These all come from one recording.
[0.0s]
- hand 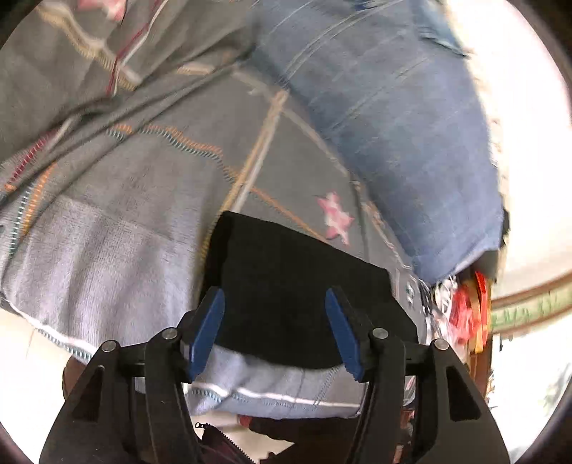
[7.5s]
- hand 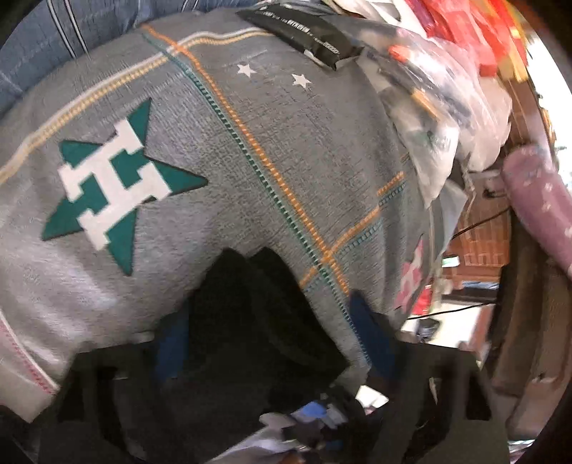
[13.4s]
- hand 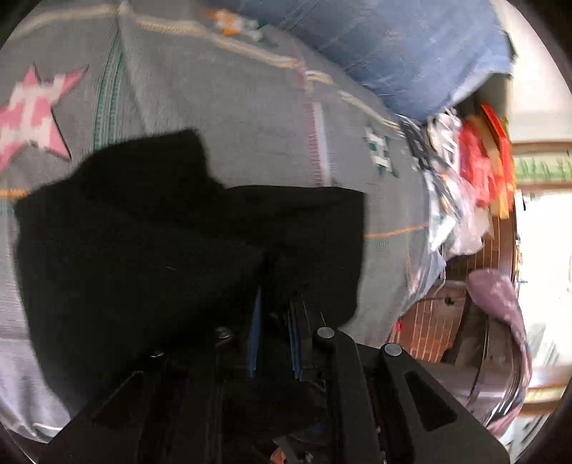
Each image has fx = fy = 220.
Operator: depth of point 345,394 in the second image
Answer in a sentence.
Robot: The range from the camera to point 345,394 in the second image is 16.3 cm.
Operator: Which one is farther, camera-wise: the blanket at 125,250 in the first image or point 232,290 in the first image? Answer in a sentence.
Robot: Given the blanket at 125,250 in the first image and point 232,290 in the first image, the farther one from the lens is point 232,290 in the first image.
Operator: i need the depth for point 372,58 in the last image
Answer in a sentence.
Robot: The distance from the camera to point 372,58 in the last image comes out to 26.2 cm.
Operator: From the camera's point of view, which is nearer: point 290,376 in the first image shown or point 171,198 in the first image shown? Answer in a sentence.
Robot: Of point 290,376 in the first image shown and point 171,198 in the first image shown, the camera is closer to point 171,198 in the first image shown.
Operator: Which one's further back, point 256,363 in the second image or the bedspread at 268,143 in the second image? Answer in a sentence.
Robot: Between the bedspread at 268,143 in the second image and point 256,363 in the second image, the one that lies farther from the camera is the bedspread at 268,143 in the second image.
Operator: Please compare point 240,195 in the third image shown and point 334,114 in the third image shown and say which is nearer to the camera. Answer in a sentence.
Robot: When point 240,195 in the third image shown and point 334,114 in the third image shown are compared by distance to the camera, the closer is point 240,195 in the third image shown.
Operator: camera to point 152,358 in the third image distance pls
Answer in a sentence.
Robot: The depth of point 152,358 in the third image is 6.2 cm.
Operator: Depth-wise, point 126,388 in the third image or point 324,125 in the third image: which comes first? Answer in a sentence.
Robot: When point 126,388 in the third image and point 324,125 in the third image are compared by distance to the camera, the closer is point 126,388 in the third image.
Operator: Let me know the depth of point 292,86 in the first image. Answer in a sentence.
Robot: From where the picture was taken, point 292,86 in the first image is about 35.9 cm away.
